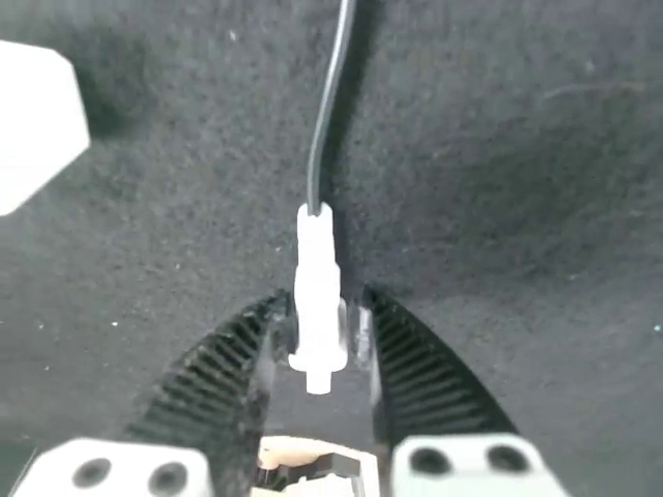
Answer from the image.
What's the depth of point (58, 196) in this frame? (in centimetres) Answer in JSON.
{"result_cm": 11.4}
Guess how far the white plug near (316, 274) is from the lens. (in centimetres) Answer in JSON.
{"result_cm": 10.9}
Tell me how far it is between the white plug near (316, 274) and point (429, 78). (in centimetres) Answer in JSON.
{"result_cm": 4.8}
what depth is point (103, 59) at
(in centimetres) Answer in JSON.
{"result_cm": 9.2}
